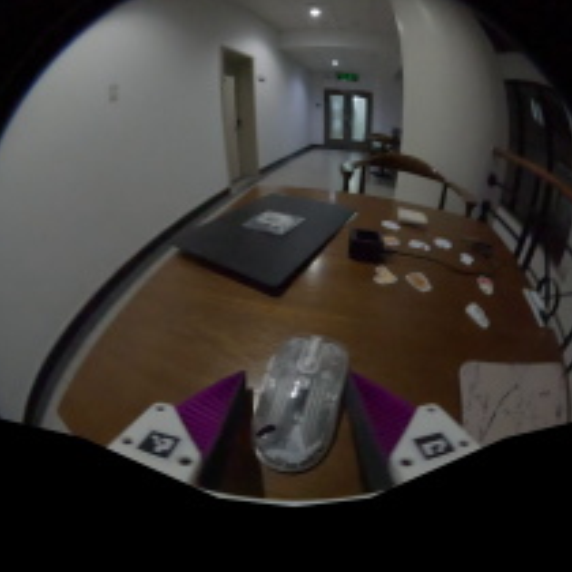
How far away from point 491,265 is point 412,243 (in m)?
0.19

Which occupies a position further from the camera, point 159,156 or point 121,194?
point 159,156

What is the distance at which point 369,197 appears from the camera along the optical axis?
1.892 feet

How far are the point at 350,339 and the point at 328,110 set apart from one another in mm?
6964

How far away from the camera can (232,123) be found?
2.85 metres

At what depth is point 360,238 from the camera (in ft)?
1.15

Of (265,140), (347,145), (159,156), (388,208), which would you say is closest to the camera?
(388,208)

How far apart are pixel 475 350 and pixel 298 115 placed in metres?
5.94

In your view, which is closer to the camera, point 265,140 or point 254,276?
point 254,276

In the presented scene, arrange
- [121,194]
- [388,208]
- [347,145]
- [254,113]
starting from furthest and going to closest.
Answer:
[347,145]
[254,113]
[121,194]
[388,208]

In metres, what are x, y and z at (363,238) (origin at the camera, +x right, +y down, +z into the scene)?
(0.120, -0.075, 0.352)

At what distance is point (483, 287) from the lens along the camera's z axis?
11.36 inches

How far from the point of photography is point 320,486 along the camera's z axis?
12.6cm

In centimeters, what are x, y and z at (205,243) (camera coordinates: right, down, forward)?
(-13.3, -7.0, 37.7)

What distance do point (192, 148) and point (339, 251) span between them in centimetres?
232.1

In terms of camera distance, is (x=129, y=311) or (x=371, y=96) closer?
(x=129, y=311)

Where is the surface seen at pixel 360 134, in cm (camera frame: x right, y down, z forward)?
(198.3, -412.0, 527.9)

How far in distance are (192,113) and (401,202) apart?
2.28m

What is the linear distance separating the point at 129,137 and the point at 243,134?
7.643ft

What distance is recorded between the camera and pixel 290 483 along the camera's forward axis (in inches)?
5.10

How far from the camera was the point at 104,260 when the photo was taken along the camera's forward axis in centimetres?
137.4

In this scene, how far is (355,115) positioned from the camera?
497.9 centimetres

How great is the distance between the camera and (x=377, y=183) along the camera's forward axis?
330.9cm
